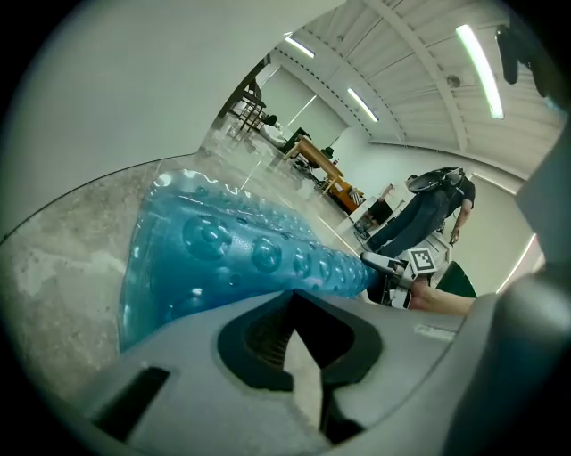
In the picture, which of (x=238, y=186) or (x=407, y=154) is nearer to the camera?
(x=238, y=186)

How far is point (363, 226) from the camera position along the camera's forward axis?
2041mm

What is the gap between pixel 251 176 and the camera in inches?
15.93

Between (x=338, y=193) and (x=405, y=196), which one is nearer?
(x=405, y=196)

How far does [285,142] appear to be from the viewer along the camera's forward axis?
3.870 meters

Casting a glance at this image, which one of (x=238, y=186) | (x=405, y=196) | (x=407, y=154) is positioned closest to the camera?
(x=238, y=186)

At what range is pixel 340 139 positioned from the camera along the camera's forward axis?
4195mm

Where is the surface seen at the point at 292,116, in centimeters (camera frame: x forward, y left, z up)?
(394.1, -9.8, 395.9)

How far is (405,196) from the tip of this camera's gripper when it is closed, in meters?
2.924

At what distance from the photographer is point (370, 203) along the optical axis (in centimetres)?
254.3

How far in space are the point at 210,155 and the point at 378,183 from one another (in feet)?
13.194

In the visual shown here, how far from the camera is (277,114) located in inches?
153.20

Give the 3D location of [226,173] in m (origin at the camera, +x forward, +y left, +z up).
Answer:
(0.301, 0.156, 0.136)

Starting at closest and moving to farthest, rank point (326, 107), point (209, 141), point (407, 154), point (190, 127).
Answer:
point (190, 127) < point (209, 141) < point (407, 154) < point (326, 107)

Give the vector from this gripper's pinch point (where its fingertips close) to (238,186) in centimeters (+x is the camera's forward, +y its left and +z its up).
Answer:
(18.9, 12.7, 15.2)

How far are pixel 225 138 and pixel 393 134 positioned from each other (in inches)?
189.05

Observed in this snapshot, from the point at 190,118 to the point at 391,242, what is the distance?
1799 millimetres

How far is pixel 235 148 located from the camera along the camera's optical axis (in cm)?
53.6

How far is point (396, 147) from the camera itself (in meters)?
3.040

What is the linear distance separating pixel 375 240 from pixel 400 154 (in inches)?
129.84

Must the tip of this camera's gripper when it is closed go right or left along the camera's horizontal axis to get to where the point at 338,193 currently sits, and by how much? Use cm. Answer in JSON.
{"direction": "right", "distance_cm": 120.6}

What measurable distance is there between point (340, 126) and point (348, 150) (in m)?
0.917

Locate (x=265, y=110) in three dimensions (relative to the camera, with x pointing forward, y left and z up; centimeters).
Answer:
(379.4, 83.7, 411.8)

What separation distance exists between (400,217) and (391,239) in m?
0.266

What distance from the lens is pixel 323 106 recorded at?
12.188ft
